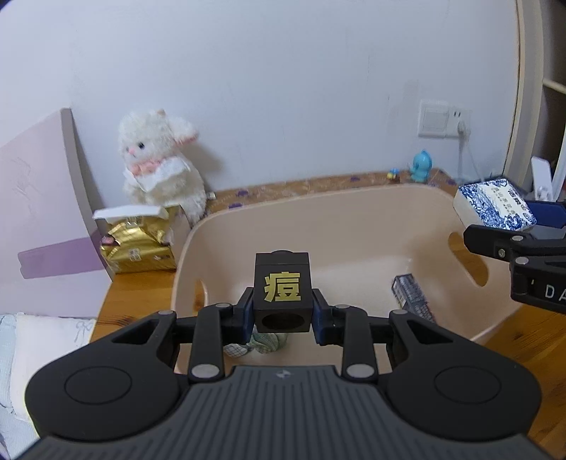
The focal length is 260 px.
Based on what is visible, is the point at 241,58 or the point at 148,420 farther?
the point at 241,58

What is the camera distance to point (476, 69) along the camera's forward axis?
1.467 feet

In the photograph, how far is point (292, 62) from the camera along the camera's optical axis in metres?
0.437

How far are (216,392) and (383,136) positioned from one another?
0.608 m

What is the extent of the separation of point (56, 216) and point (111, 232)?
0.260 m

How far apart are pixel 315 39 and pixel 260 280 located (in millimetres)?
487

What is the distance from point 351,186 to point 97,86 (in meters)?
0.595

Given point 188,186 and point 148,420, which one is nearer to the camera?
point 148,420

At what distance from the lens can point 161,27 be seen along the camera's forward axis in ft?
1.152

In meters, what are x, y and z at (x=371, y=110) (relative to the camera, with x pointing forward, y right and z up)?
(0.511, 0.192, 0.260)

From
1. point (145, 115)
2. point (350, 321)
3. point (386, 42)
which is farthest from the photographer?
point (386, 42)

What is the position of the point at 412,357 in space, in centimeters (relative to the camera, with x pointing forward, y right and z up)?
(6.1, 3.6, -3.5)

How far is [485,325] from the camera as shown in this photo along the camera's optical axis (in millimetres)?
201

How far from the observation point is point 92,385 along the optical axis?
0.043 metres

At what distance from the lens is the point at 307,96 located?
48.2cm

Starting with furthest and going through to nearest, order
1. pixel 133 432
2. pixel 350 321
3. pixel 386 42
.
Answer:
pixel 386 42, pixel 350 321, pixel 133 432

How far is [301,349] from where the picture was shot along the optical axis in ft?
0.875

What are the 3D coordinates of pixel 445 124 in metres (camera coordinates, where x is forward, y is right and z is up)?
(0.532, 0.404, 0.266)

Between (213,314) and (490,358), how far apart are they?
0.096 meters

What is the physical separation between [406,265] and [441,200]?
4.23 inches

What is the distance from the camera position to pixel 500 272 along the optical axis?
0.191m

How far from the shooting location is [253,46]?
409 millimetres

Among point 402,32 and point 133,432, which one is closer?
point 133,432
